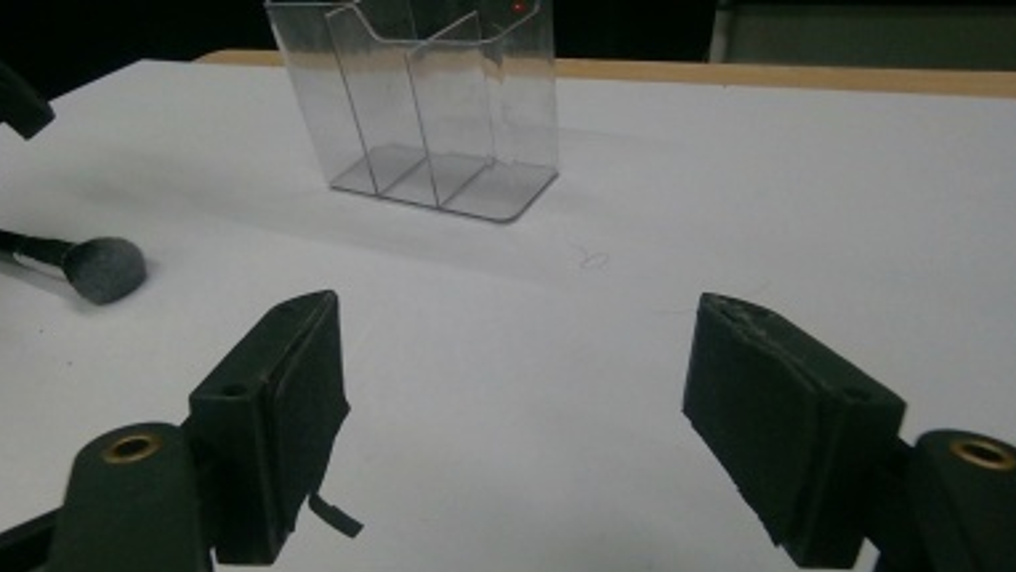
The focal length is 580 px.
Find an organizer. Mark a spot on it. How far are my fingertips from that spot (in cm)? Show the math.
Where the fingertips would meet: at (515, 352), depth ≈ 11.2 cm
Organizer: at (421, 73), depth ≈ 24.8 cm
Forward = object depth − fingertip depth = 24.8 − 11.2 = 13.6 cm
Right of the fingertips ≈ -2.9 cm
Down from the fingertips ≈ -11.2 cm
Straight-line distance = √(forward² + right² + down²) = √(13.6² + (-2.9)² + (-11.2)²) = 17.9 cm
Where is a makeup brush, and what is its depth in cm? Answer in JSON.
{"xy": [99, 264], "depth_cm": 27.7}
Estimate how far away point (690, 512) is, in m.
0.162
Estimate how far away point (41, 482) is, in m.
0.205
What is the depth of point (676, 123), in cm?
33.6
